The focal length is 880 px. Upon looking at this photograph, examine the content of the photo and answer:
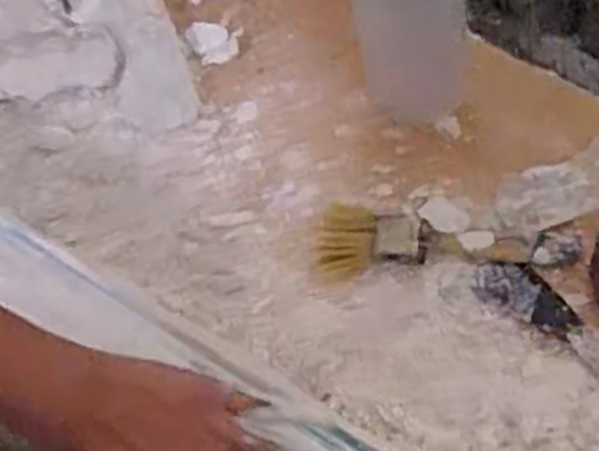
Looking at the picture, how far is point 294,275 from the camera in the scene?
681 millimetres

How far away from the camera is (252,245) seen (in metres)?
0.702

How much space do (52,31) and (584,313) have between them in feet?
1.714

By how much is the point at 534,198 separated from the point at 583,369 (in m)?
0.142

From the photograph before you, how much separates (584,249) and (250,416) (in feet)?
0.914

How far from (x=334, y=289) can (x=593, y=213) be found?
8.16 inches

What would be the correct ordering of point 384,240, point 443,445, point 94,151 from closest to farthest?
point 443,445
point 384,240
point 94,151

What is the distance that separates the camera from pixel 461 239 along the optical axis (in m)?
0.669

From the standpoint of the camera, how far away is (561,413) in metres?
0.600

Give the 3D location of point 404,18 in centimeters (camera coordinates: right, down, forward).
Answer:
(9.3, -18.1, 77.5)

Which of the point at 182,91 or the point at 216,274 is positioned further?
the point at 182,91

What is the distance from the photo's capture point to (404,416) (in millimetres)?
628

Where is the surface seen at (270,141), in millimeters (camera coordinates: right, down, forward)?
(-22, -69, 750)

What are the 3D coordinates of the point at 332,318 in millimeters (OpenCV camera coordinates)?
(26, 70, 665)

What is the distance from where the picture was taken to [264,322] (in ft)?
2.201

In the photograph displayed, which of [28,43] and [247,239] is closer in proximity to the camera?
[247,239]

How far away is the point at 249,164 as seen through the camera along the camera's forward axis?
744 mm

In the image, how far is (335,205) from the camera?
706mm

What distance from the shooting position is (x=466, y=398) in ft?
2.045

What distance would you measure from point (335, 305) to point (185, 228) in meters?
0.139

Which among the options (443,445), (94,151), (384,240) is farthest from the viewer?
(94,151)

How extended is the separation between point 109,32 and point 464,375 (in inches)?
17.18

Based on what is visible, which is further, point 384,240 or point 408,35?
point 408,35
